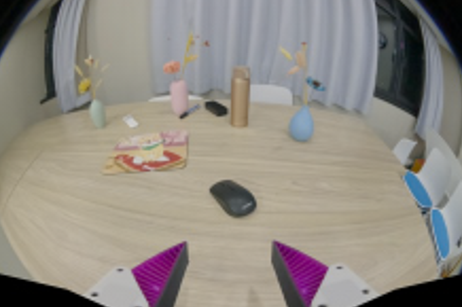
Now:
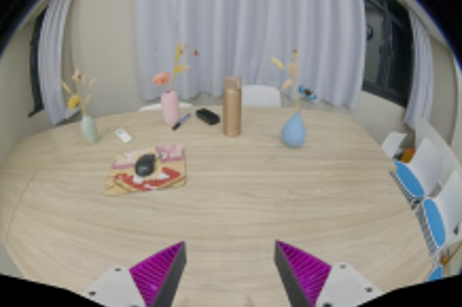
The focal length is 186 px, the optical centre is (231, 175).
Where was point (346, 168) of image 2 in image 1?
[355, 165]
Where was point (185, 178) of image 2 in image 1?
[185, 162]
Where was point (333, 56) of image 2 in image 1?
[346, 59]
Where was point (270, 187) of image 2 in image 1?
[273, 176]
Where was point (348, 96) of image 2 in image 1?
[360, 101]
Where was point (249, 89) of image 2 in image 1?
[260, 88]
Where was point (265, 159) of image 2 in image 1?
[271, 150]
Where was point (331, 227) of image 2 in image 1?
[336, 222]
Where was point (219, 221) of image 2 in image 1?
[214, 205]
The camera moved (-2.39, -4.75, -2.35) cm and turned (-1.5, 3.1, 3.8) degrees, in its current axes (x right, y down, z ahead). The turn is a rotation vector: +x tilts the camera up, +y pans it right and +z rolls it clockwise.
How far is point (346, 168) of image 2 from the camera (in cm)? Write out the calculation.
Match in image 1: (355, 165)
Lens distortion: too large to triangulate
Depth by eye ≈ 56.0 cm
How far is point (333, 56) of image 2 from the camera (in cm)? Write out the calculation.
Match in image 1: (346, 59)
Lens distortion: too large to triangulate
Depth by eye ≈ 101.0 cm
